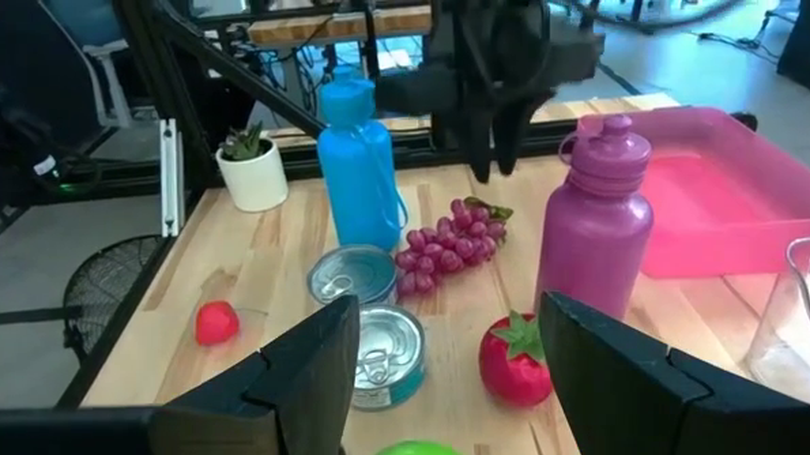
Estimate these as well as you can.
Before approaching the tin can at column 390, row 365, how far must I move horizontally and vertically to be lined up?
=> Left: 3.2 cm and down: 15.3 cm.
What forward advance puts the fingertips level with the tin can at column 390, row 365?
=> 18.9 cm.
